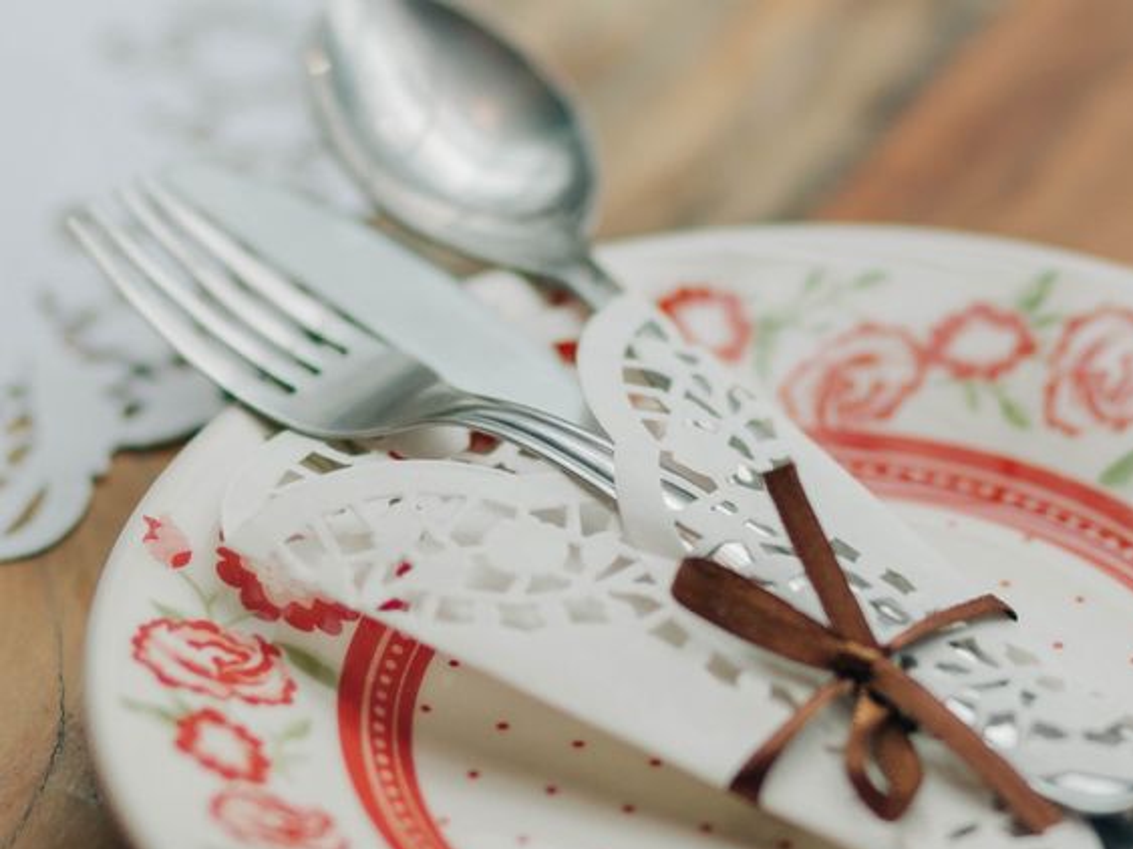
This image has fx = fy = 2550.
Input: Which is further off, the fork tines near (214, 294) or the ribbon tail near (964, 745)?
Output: the fork tines
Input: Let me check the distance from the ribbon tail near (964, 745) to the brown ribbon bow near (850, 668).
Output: 19 mm
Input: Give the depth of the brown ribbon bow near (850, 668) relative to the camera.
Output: 349 mm
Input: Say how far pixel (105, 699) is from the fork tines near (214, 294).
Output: 99 mm
